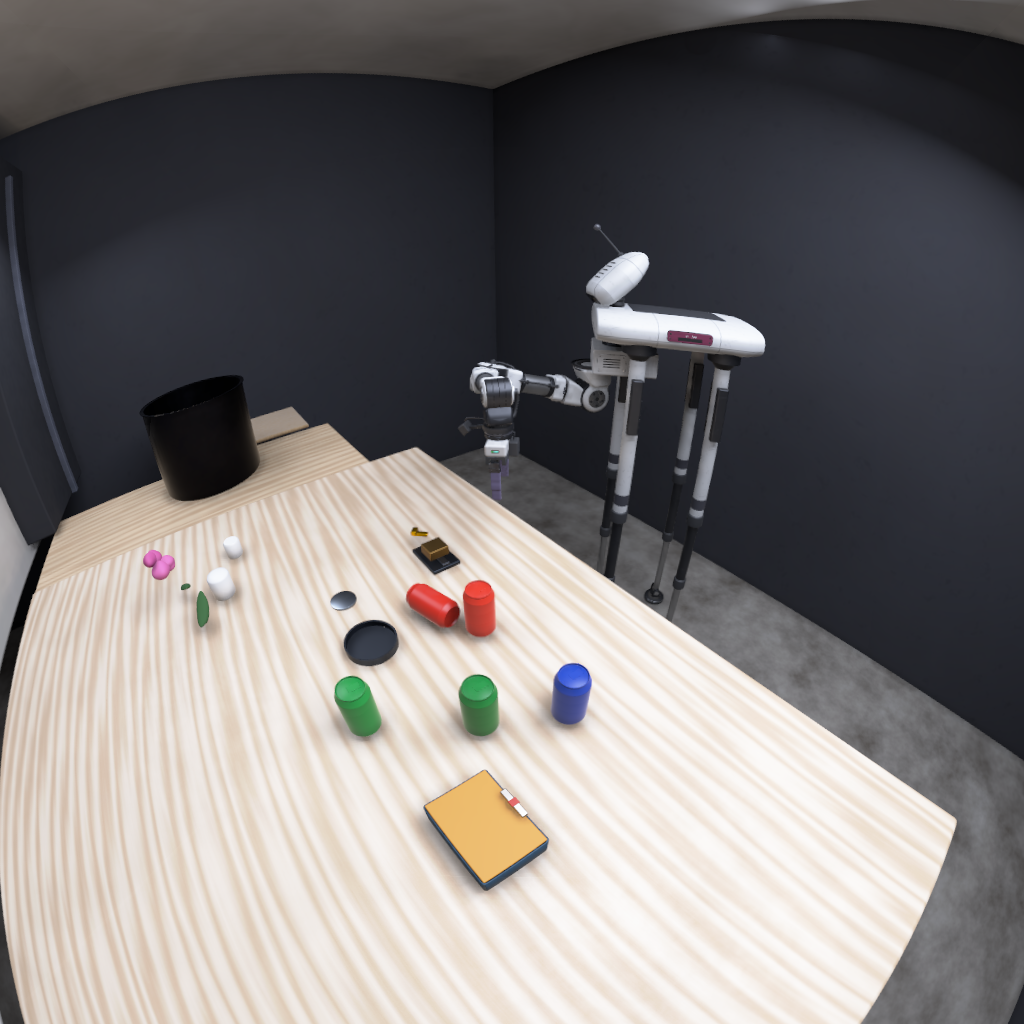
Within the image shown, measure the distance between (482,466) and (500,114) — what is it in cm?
250.5

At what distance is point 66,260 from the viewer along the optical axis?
1.291m

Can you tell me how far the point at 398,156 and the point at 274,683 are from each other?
9.188 ft

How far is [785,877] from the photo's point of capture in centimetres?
48.2

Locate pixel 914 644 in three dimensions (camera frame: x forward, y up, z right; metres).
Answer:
(1.464, -0.590, 1.792)

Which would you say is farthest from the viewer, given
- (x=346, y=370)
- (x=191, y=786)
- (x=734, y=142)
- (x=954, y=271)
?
(x=346, y=370)

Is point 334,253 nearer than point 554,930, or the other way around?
point 554,930

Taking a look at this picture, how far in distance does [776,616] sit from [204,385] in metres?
2.842

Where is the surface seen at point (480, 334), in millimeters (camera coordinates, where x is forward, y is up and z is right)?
(3103, 1247, -221)

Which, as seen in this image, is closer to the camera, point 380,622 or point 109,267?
point 380,622

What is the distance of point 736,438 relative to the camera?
199.3 centimetres

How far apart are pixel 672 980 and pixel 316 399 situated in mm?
2929

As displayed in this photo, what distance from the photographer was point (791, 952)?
0.370 metres

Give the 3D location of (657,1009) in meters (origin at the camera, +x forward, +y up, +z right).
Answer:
(0.342, -0.668, 0.195)

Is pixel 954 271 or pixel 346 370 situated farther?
pixel 346 370

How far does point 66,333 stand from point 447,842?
2.724 metres

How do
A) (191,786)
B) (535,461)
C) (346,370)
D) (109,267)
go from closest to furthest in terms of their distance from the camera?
(191,786) → (109,267) → (346,370) → (535,461)

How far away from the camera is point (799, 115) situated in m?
1.093

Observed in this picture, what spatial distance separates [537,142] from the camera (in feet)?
7.110

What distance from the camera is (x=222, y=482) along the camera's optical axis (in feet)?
5.009

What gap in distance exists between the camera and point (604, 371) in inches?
53.10

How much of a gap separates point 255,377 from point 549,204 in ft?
6.478

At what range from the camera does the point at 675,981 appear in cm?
37.6
